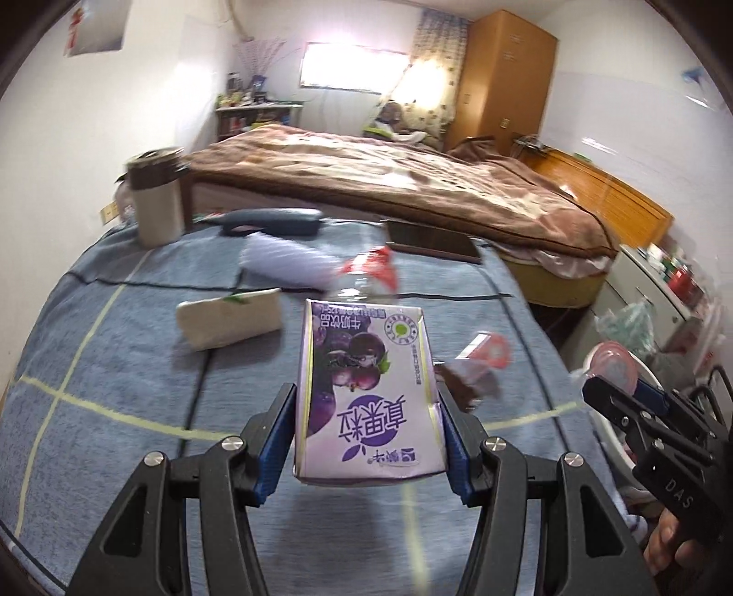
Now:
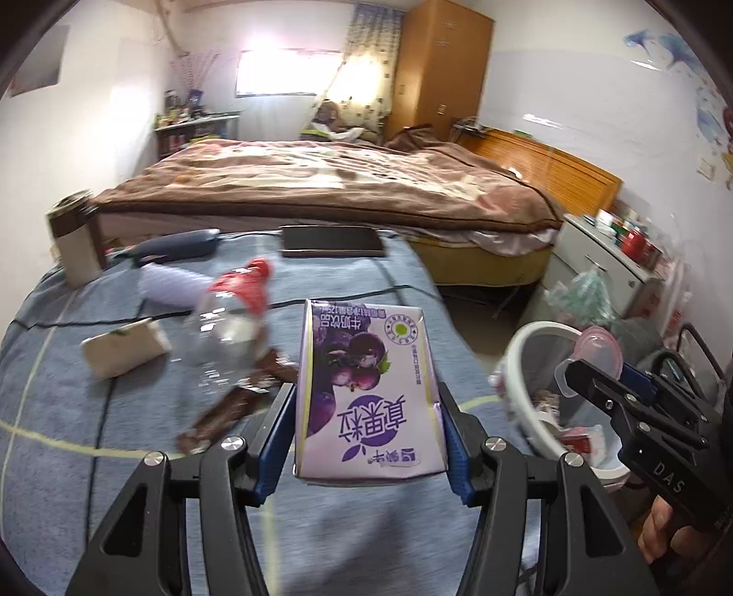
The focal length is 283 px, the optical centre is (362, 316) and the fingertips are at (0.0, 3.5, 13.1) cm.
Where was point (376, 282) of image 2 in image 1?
[483, 287]
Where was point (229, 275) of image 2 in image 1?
[367, 258]
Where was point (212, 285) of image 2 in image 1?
[346, 266]
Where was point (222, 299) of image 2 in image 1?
[363, 280]
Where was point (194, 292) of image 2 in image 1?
[316, 270]
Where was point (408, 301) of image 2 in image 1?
[511, 309]
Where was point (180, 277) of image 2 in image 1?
[298, 251]
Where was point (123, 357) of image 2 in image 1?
[234, 327]
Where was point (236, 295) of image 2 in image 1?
[378, 279]
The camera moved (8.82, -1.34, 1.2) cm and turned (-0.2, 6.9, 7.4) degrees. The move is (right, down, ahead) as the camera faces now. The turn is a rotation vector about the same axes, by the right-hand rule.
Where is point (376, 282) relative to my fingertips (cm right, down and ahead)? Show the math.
Same point in image 1: (483, 287)
Lens distortion: too large to triangulate
Estimated depth ≈ 34.1 cm
Right of the camera = (x - centre x) * depth / focal length = (376 - 362) * 34.1 / 283 = 1.7 cm
Down from the camera = (y - centre y) * depth / focal length = (282 - 316) * 34.1 / 283 = -4.1 cm
Offset = (right, down, depth) - fingertips = (1.7, -4.1, 34.1) - (0.0, 3.5, 13.1) = (1.7, -7.6, 21.0) cm
Between the fingers? no
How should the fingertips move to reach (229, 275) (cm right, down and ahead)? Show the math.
Same point in image 1: (367, 258)
Lens distortion: too large to triangulate
Estimated depth ≈ 23.5 cm
Right of the camera ≈ -12.1 cm
Down from the camera ≈ -3.7 cm
Offset = (right, down, depth) - fingertips = (-12.1, -3.7, 23.5) - (0.0, 3.5, 13.1) = (-12.1, -7.2, 10.4) cm
Between the fingers? no
